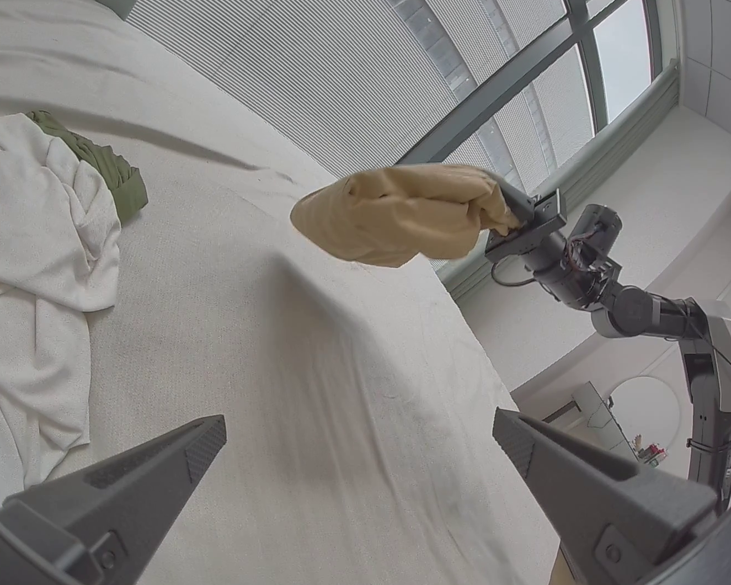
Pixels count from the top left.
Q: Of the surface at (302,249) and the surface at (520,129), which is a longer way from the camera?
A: The surface at (520,129).
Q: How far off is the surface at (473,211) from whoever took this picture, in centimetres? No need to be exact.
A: About 26 centimeters.
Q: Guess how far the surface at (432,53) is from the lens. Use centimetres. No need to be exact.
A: About 100 centimeters.
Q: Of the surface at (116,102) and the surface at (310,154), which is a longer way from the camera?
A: The surface at (310,154).
